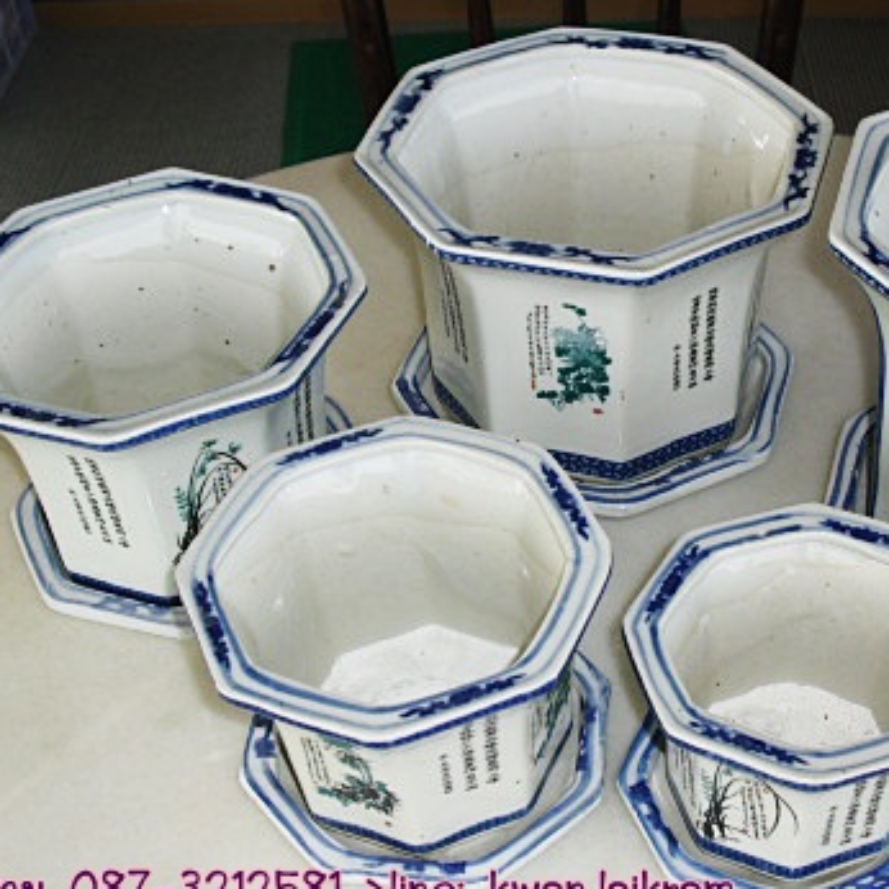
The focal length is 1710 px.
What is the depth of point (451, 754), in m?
0.77
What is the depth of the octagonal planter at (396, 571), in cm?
83.4
